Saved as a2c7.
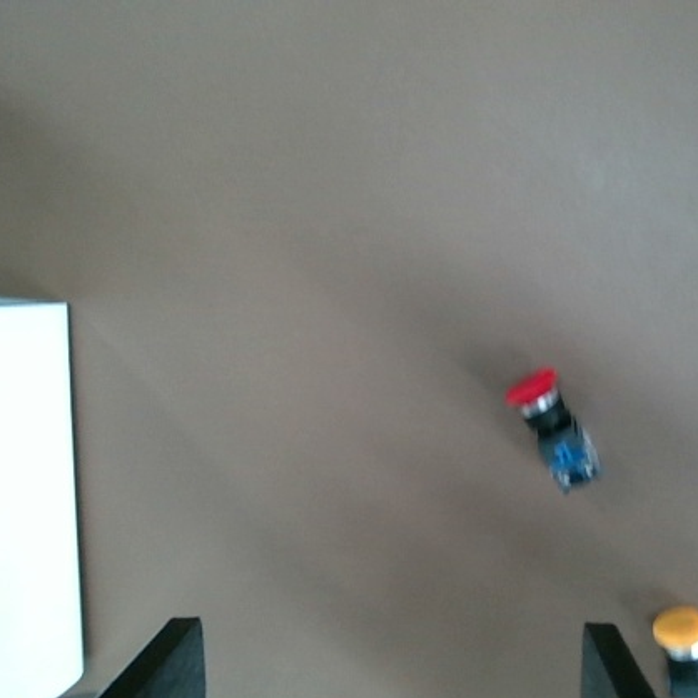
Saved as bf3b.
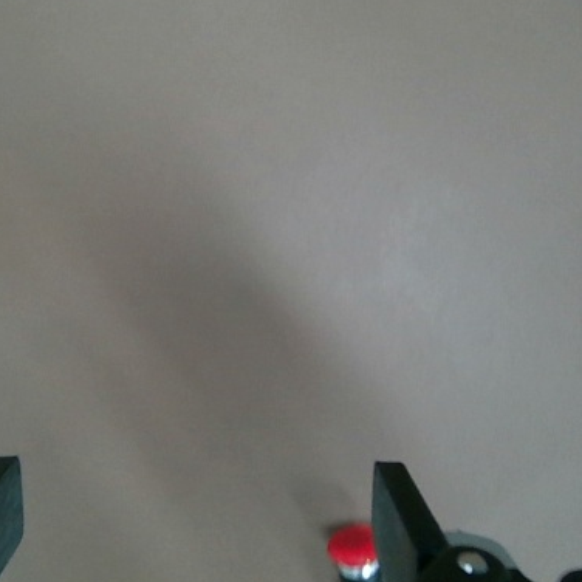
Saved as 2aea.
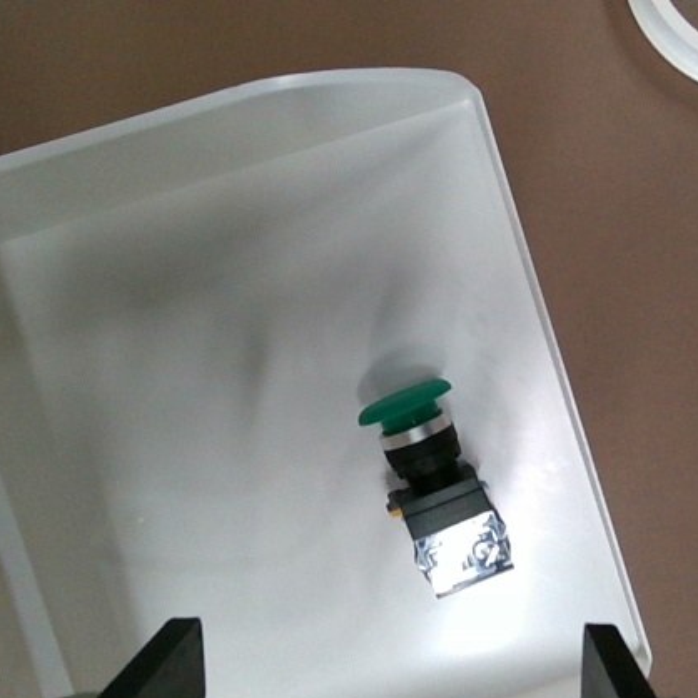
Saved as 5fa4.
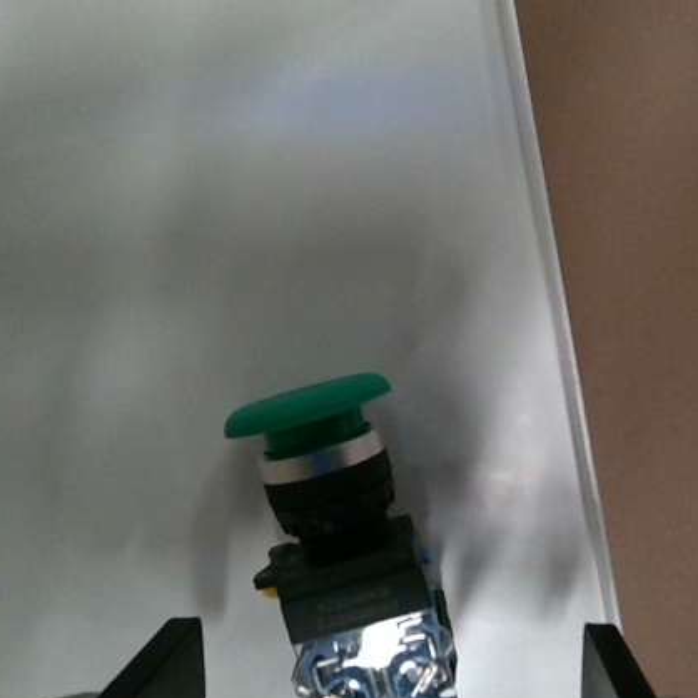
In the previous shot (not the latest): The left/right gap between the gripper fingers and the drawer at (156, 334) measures 0.11 m to the left.
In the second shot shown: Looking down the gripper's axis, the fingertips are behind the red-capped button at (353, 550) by 0.21 m.
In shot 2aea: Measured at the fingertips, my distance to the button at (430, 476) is 0.09 m.
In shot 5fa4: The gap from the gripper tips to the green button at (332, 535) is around 0.04 m.
